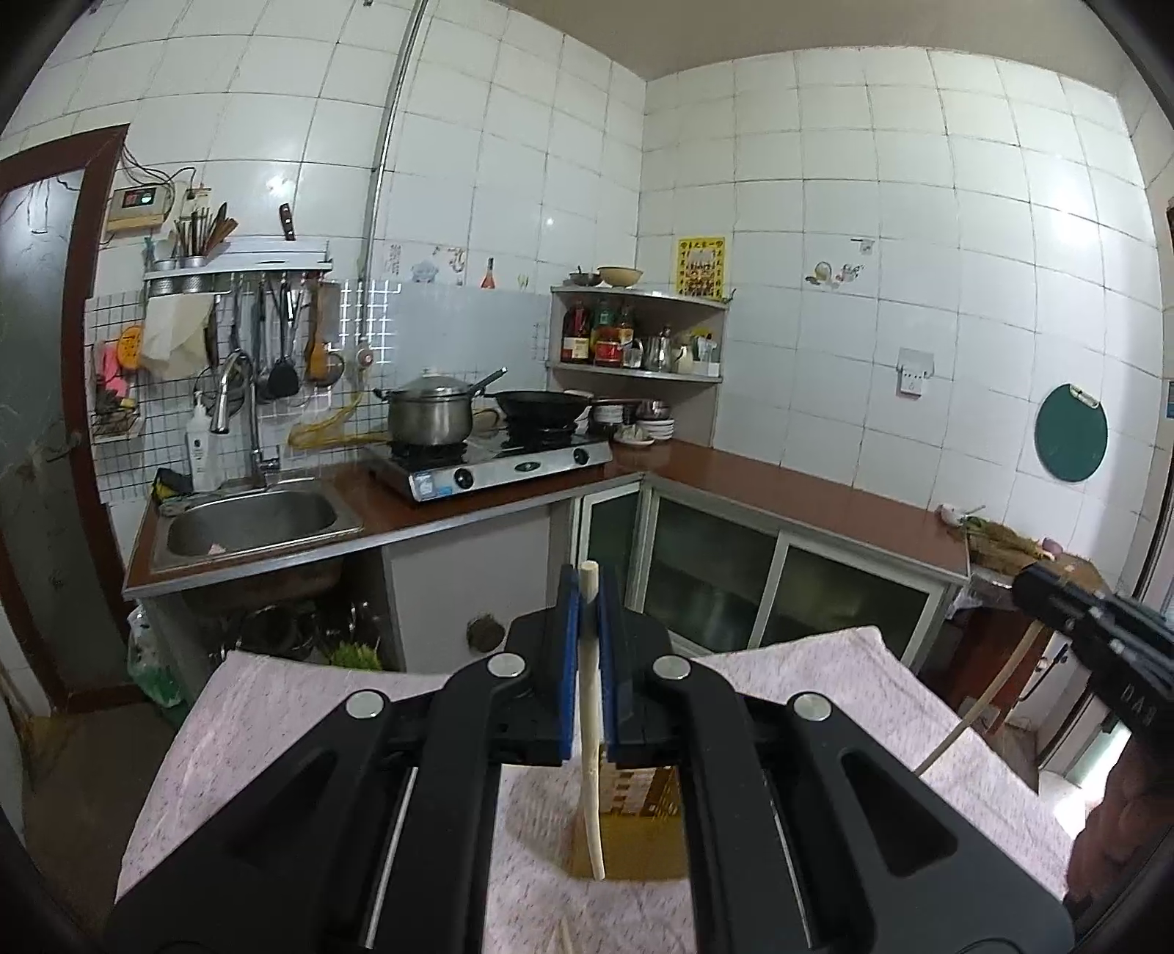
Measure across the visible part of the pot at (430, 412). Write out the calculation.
Real size ≈ 18.6 cm
Edge pixels: (439, 375), (446, 444)
Size in pixels = √((446 - 439)² + (444 - 375)²) = 69 px
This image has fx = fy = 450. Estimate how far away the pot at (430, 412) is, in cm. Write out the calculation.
Depth = focal length · real size / size in pixels = 450 · 18.6 / 69 = 121.3 cm
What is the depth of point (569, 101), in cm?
155.1
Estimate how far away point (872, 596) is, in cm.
105.6
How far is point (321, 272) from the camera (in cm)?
107.2
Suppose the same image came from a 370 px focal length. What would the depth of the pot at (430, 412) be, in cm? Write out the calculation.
Depth = focal length · real size / size in pixels = 370 · 18.6 / 69 = 99.7 cm
